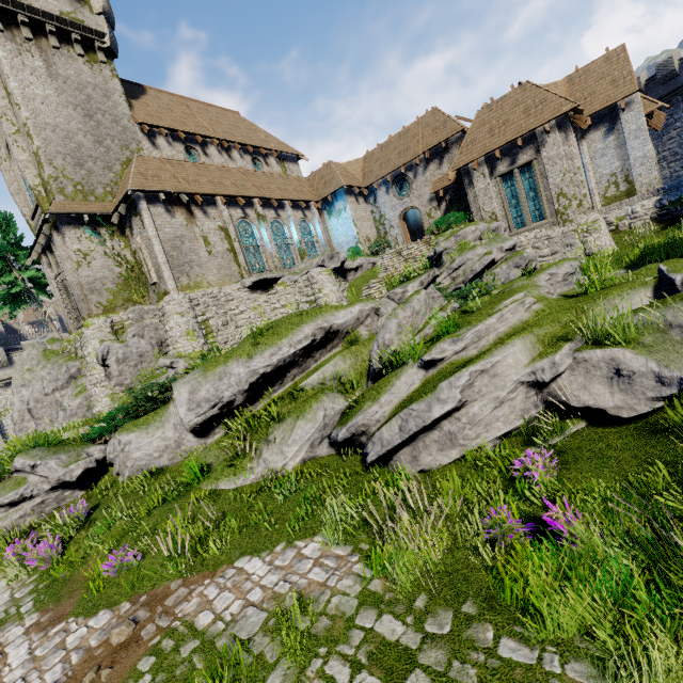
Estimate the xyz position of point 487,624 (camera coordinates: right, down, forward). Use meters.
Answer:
(1.56, 3.03, 3.65)

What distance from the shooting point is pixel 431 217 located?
26.9m

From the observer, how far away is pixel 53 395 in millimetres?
19969

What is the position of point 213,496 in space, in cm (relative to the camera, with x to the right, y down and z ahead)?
(-296, 361, 793)

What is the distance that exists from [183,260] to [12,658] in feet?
58.5

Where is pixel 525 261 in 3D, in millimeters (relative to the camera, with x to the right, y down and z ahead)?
(8297, -3583, 15391)

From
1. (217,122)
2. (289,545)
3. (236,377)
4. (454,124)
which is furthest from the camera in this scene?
(217,122)

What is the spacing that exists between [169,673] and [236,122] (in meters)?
36.4

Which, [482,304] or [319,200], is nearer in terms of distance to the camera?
[482,304]

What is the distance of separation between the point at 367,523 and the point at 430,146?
87.9 ft

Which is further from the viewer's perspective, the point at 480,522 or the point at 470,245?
the point at 470,245

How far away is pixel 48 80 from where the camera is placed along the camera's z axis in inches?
749

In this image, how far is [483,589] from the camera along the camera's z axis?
406 cm

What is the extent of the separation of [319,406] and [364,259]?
17278mm

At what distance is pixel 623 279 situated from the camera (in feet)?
29.3

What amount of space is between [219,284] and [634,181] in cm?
2502

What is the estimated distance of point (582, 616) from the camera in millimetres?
3422

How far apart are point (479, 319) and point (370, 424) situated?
3352mm

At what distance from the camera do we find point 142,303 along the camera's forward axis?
20.5 m

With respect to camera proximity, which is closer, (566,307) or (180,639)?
(180,639)

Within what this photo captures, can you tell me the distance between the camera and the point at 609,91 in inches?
756

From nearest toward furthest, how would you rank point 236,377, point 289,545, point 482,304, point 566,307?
point 289,545 → point 566,307 → point 482,304 → point 236,377

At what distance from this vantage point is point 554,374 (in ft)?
20.1
